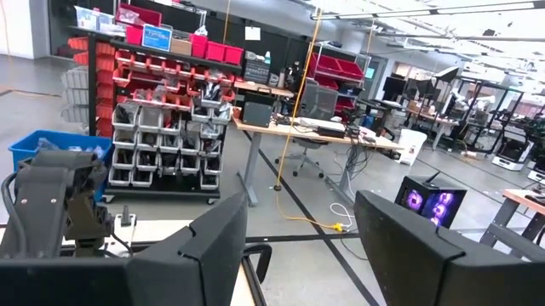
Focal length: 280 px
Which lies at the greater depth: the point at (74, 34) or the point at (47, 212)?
point at (74, 34)
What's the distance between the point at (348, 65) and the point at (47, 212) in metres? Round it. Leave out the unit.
5.6
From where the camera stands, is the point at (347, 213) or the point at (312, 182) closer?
point at (347, 213)
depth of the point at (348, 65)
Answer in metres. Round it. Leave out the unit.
5.4
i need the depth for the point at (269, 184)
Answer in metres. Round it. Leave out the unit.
3.2
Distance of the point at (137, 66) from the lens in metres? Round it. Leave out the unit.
2.0
